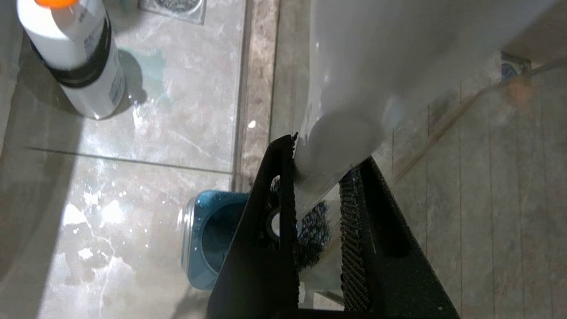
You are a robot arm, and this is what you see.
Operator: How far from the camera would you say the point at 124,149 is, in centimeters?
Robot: The camera is 49.6 cm from the point at 124,149.
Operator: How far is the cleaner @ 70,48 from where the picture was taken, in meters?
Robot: I'd estimate 0.301 m.
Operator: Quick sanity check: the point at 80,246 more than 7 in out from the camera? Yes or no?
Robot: Yes.
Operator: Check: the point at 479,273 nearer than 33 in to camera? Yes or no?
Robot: Yes.
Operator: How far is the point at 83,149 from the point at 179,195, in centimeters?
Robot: roughly 14.7 cm
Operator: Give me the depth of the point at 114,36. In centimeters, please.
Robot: Depth: 51.9 cm.
